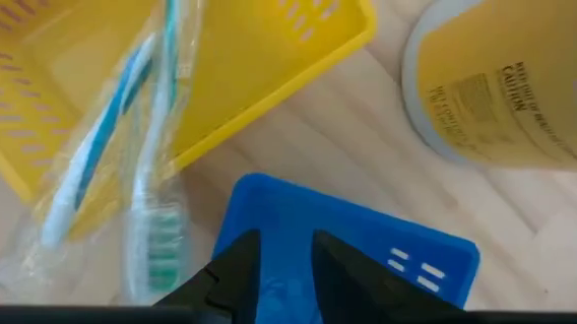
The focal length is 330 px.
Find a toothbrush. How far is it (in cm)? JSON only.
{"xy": [71, 192], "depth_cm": 11.7}
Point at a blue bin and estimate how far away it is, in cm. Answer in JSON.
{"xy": [445, 250], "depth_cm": 15.0}
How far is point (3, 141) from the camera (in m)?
0.125
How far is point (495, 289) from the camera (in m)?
0.212
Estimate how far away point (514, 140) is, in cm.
13.7
